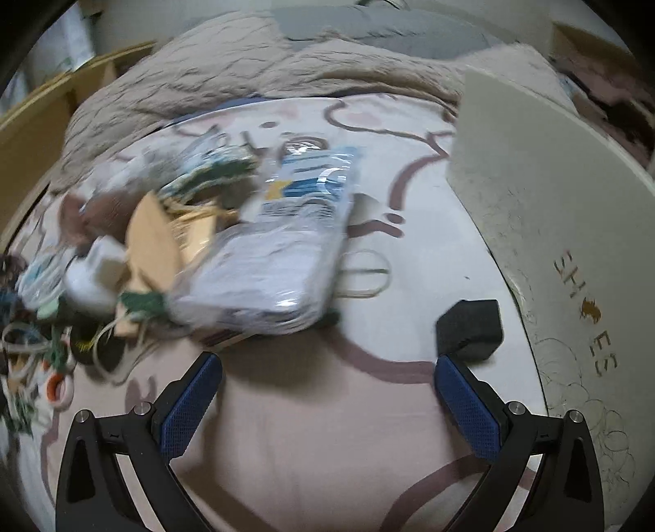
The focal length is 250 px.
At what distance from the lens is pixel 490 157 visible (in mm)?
134

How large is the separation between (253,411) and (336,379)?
0.140 feet

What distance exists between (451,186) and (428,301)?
13.0 centimetres

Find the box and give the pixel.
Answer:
(553, 229)

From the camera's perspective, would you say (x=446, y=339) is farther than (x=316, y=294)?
Yes

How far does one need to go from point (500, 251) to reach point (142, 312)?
226 mm

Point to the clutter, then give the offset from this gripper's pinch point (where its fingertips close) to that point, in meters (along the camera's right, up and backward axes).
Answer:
(143, 254), offset (-0.106, 0.052, 0.015)

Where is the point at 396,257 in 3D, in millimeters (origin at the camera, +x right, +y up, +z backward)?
(42, 15, -153)

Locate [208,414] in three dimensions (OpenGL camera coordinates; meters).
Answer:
(-0.060, -0.066, -0.103)

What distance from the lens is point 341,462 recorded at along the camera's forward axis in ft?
0.297

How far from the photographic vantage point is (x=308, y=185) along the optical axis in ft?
0.508

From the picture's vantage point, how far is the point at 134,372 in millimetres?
111

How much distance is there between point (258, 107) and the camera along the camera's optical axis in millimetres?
307

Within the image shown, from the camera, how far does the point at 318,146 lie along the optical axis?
19.4cm

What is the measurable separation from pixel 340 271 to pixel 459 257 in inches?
3.19

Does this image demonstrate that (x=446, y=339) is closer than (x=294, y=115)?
Yes

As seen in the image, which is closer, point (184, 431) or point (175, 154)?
point (184, 431)

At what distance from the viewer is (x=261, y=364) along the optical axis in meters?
0.118

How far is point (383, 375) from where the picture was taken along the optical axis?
4.47 inches
